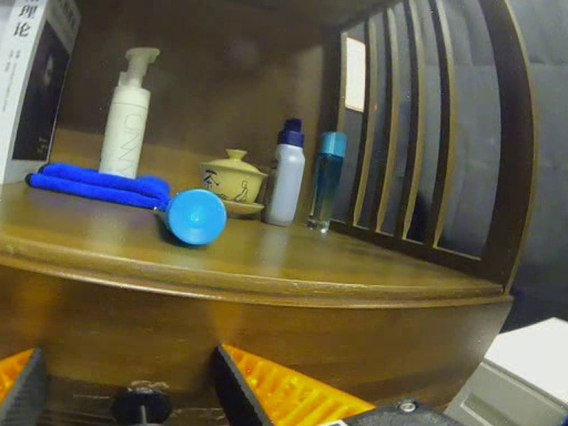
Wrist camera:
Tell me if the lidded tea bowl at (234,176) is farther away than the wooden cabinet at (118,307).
yep
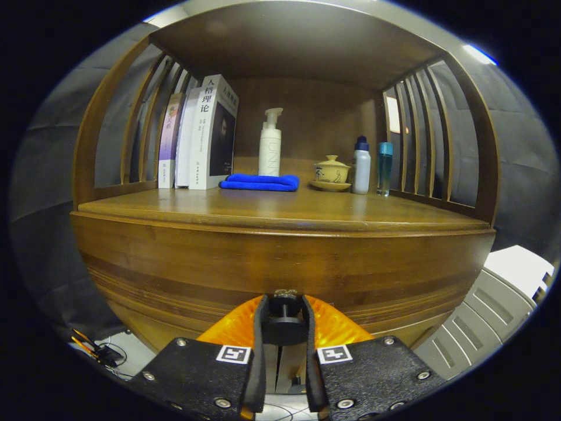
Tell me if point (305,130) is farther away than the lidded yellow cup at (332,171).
yep
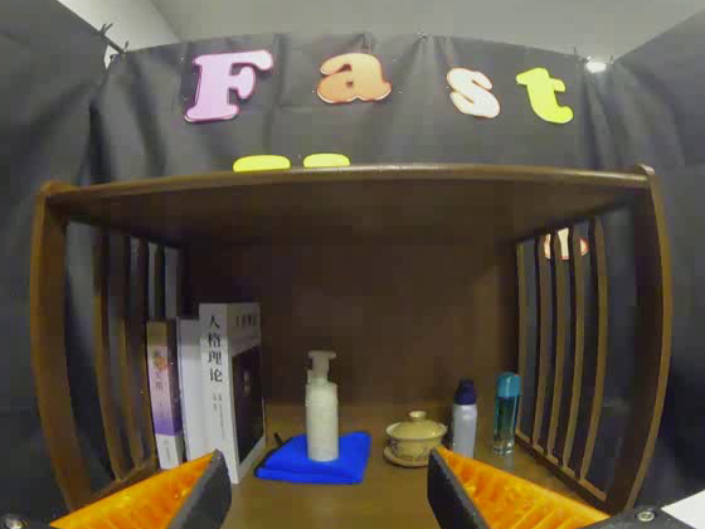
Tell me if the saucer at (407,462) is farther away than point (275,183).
yep
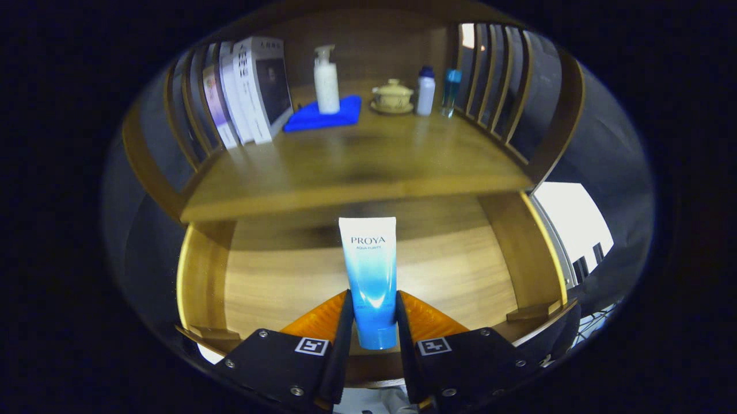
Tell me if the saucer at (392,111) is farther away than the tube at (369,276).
yep
